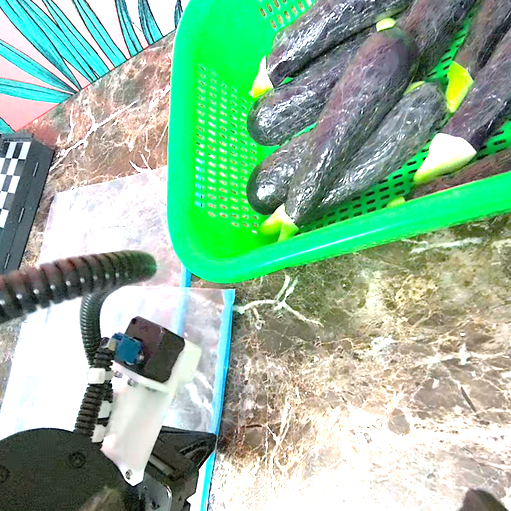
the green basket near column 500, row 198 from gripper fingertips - 154 mm
